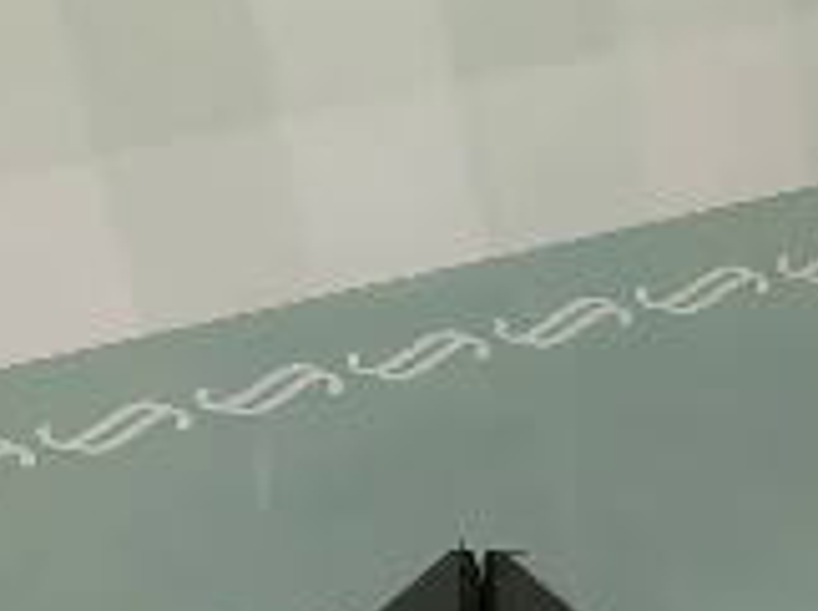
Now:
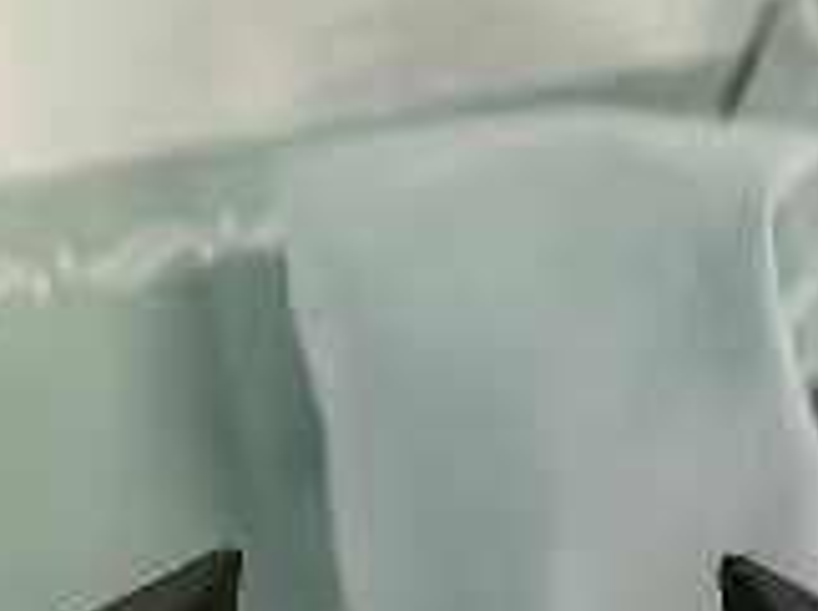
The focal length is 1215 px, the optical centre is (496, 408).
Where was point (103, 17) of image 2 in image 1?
[536, 118]
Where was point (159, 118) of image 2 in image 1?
[581, 204]
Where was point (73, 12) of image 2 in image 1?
[510, 116]
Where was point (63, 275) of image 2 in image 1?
[495, 345]
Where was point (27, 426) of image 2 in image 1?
[462, 475]
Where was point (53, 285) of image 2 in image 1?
[486, 354]
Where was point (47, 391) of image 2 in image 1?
[479, 445]
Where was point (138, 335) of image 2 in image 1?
[558, 397]
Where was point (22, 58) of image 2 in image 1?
[467, 159]
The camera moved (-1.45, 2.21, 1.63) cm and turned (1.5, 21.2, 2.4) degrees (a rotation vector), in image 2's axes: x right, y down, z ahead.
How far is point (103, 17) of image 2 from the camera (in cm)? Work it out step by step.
In image 1: (536, 118)
Lens distortion: small
With the camera's turn undone = (536, 118) rotated by (-1.5, -21.2, -2.4) degrees = (59, 144)
Disparity in y = 144 − 17 = 127 px
Pixels from centre = 144 − 408 = -264 px
Depth = (focal length × move down − pixels from centre × move ahead) ÷ disparity = (1215 × 2.21 − (-264) × 1.63) ÷ 127 = (2685.15 − (-430.32)) ÷ 127 = 3115.47 ÷ 127 = 24.5 cm
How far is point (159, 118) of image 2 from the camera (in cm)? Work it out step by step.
In image 1: (581, 204)
Lens distortion: small
With the camera's turn undone = (581, 204) rotated by (-1.5, -21.2, -2.4) degrees = (112, 235)
Disparity in y = 235 − 118 = 117 px
Pixels from centre = 235 − 408 = -173 px
Depth = (focal length × move down − pixels from centre × move ahead) ÷ disparity = (1215 × 2.21 − (-173) × 1.63) ÷ 117 = (2685.15 − (-281.99)) ÷ 117 = 2967.14 ÷ 117 = 25.4 cm
